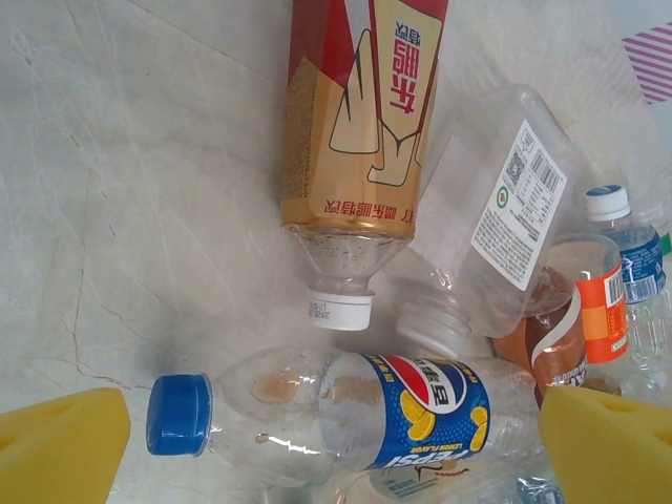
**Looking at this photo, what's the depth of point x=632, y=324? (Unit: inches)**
Somewhere near 13.2 in.

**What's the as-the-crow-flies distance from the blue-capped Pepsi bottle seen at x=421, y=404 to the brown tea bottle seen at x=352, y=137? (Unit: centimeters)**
~13.1 cm

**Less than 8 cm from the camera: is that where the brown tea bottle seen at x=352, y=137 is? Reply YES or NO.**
NO.

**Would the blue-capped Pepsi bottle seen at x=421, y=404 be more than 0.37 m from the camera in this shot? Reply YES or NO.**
NO.

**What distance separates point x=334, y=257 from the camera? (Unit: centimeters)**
It's about 18.5 cm away.

